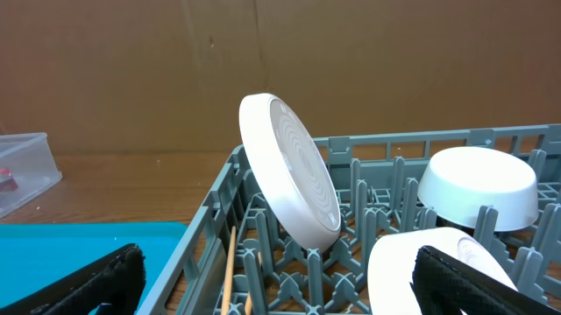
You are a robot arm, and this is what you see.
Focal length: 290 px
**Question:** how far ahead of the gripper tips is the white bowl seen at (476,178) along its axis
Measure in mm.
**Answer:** I'd say 185 mm.

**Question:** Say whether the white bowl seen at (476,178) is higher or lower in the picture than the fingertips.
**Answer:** In the picture, the white bowl seen at (476,178) appears higher than the fingertips.

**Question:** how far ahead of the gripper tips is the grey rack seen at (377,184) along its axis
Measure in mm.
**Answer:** I'd say 295 mm.

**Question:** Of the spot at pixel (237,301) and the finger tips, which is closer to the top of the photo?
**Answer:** The finger tips are nearer the top of the photo than the spot at pixel (237,301).

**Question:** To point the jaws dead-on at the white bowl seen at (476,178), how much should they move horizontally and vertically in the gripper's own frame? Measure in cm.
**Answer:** Move the gripper 20.3 cm right and 7.0 cm down.

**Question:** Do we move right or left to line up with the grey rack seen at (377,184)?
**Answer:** I'd say right.

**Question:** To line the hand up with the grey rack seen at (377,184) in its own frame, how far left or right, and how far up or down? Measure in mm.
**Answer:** The alignment correction needed for the grey rack seen at (377,184) in the end effector's frame is 145 mm right and 141 mm down.

